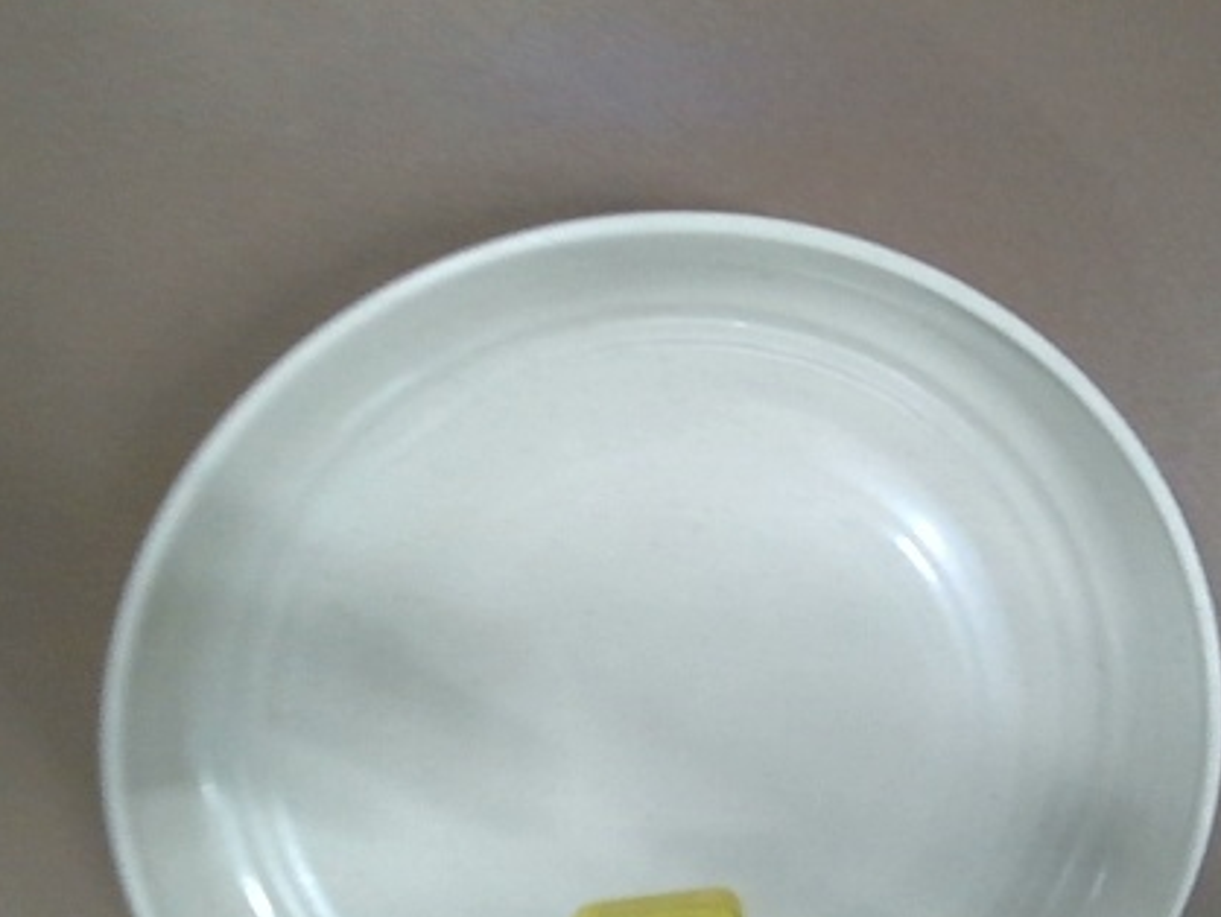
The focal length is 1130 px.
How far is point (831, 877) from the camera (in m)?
0.232
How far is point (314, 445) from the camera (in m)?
0.187
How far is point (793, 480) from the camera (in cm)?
20.8
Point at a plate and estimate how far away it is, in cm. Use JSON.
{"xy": [658, 550], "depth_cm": 20.9}
